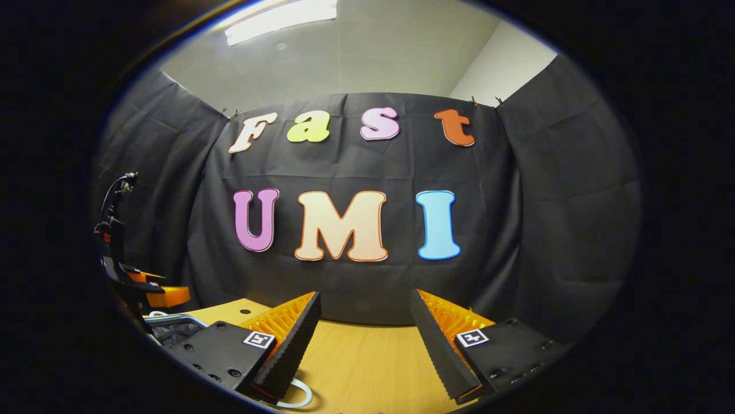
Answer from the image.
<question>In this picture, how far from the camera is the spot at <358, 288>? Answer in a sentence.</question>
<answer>In camera coordinates, the spot at <358, 288> has a depth of 65.3 cm.</answer>
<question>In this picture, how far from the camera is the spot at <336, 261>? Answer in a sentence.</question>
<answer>In camera coordinates, the spot at <336, 261> has a depth of 67.6 cm.</answer>
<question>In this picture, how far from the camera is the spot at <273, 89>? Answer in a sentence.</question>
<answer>In camera coordinates, the spot at <273, 89> has a depth of 185.0 cm.</answer>
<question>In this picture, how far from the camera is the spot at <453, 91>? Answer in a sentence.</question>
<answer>In camera coordinates, the spot at <453, 91> has a depth of 180.8 cm.</answer>
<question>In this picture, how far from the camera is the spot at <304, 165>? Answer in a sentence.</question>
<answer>In camera coordinates, the spot at <304, 165> has a depth of 77.4 cm.</answer>
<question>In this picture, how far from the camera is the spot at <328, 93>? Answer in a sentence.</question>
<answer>In camera coordinates, the spot at <328, 93> has a depth of 209.3 cm.</answer>
